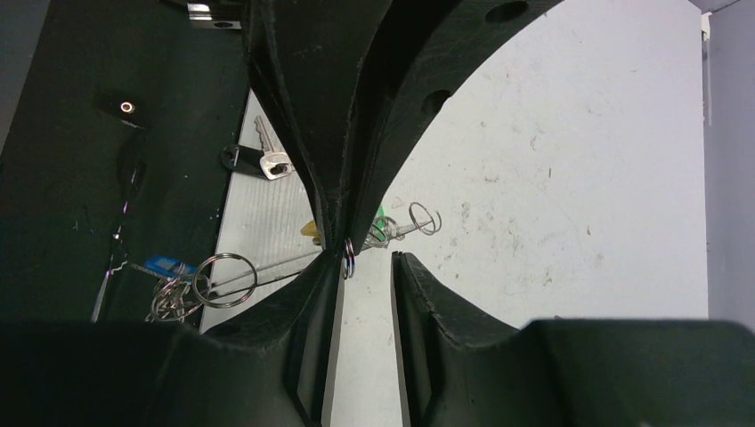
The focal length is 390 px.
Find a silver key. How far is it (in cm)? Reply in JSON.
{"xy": [276, 166], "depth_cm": 31.1}
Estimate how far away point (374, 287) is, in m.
0.338
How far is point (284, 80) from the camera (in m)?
0.081
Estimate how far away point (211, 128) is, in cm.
29.3
